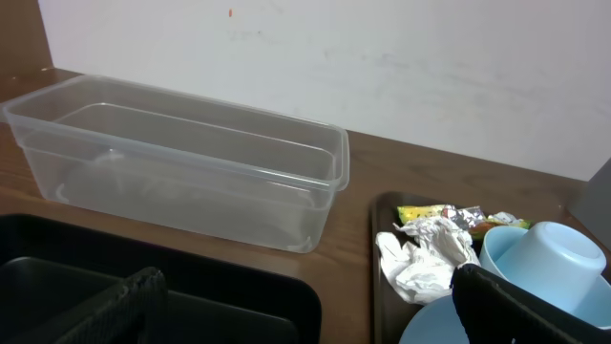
From the lens, the spot at pixel 426,168 is about 53.8cm away.
The z-distance from the camera to the tub at 191,162 is 26.2cm.
The tub at 191,162 lies at a distance from the spot at pixel 579,295 of about 34.9cm.
The 3D distance between the spot at pixel 426,168 and the spot at pixel 456,293 comes to 47.7cm.
Between the spot at pixel 286,213 and the spot at pixel 456,293, the nearer to the camera turns out to be the spot at pixel 456,293.
The spot at pixel 19,62 is at a depth of 55.7cm.
The z-distance from the camera to the spot at pixel 579,295 is 26.2cm.
